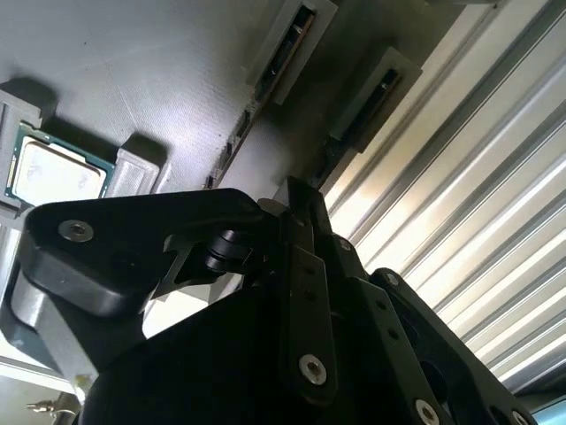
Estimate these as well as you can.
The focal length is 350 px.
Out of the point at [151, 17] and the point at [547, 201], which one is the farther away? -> The point at [547, 201] sits farther back.
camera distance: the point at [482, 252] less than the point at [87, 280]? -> no
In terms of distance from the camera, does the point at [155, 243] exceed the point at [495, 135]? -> no
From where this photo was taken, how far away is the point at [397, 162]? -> 16.6 cm, roughly.
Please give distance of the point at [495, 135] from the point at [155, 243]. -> My estimate is 15.7 cm.
